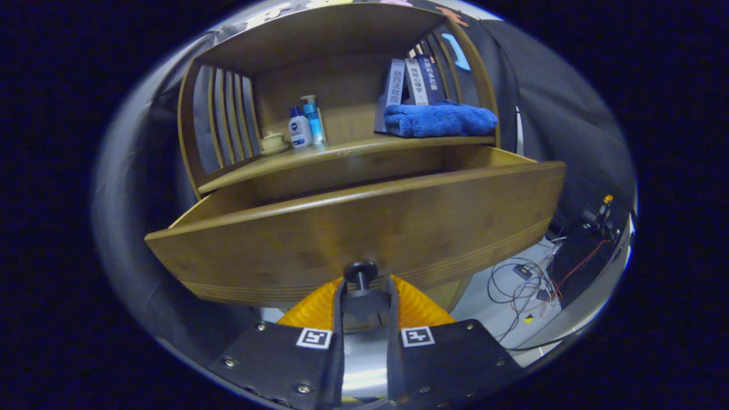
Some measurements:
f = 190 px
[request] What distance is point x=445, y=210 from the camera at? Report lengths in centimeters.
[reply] 13.0 cm
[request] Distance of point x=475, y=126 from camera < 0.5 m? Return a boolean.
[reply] true
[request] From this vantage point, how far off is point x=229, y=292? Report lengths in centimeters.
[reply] 14.5 cm
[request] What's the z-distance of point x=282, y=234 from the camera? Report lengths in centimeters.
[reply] 12.3 cm
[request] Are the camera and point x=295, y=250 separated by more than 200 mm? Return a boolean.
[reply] false
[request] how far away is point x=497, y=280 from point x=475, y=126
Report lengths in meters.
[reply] 0.890 m
